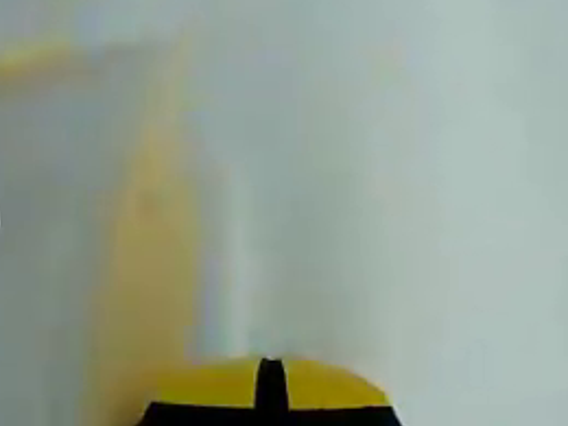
<question>How far does the camera sit from the spot at pixel (405, 265)? A rough figure will do.</question>
<answer>0.15 metres</answer>
<question>I want the one farther from the camera, the spot at pixel (328, 300) or the spot at pixel (466, 55).</question>
<answer>The spot at pixel (466, 55)</answer>
<question>Is it more than 0.067 metres from the camera to the spot at pixel (14, 385)? Reply YES or NO.</question>
<answer>YES</answer>
<question>Compute the depth of the spot at pixel (333, 60) in camera coordinates. A rough figure will do.</question>
<answer>0.19 metres</answer>
<question>depth of the spot at pixel (105, 241)
A rough figure will do.</question>
<answer>0.18 metres</answer>
<question>Range to the spot at pixel (232, 237)? A rough figure will do.</question>
<answer>0.17 metres</answer>
